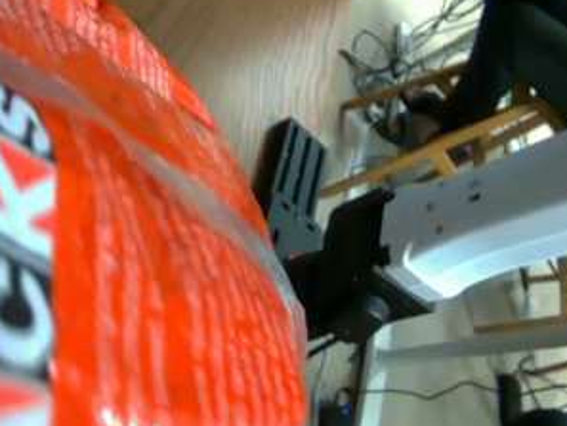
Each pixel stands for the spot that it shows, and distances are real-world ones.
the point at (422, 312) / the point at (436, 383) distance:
198.1 centimetres
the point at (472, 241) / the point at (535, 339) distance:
172.7 centimetres
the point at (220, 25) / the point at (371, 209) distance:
29.4 centimetres
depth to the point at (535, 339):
195.3 centimetres
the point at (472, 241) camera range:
37.5 centimetres
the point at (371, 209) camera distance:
44.3 centimetres
